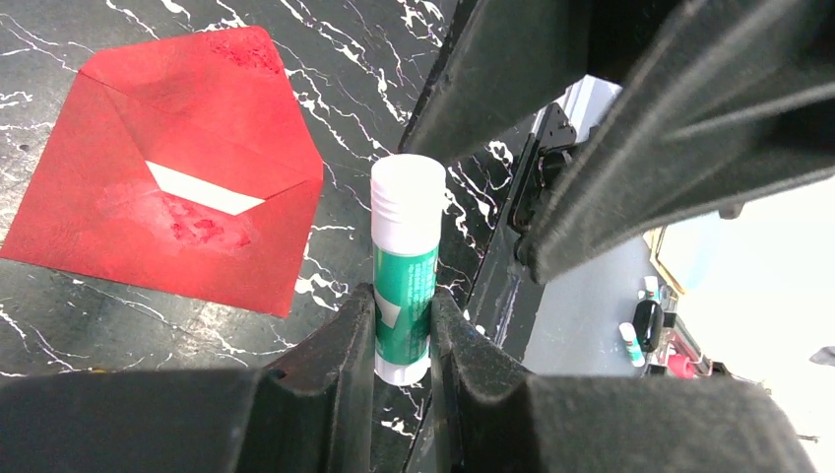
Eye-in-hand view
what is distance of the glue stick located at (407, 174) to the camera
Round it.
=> approximately 0.11m
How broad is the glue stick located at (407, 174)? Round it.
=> approximately 0.02m
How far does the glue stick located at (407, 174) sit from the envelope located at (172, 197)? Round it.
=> approximately 0.22m
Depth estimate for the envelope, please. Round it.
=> approximately 0.27m
